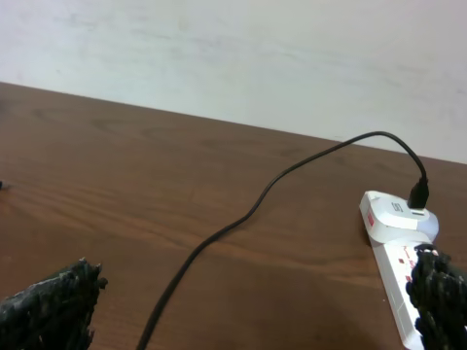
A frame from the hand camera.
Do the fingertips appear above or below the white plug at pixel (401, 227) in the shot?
In the shot, the fingertips are below the white plug at pixel (401, 227).
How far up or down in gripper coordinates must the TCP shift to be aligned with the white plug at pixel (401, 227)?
It's 109mm down.
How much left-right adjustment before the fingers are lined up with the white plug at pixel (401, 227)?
From here, 154mm to the right.
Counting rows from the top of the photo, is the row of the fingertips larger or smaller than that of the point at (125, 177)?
The row number is larger for the fingertips.
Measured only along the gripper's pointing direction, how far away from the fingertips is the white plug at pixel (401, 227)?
193mm forward.
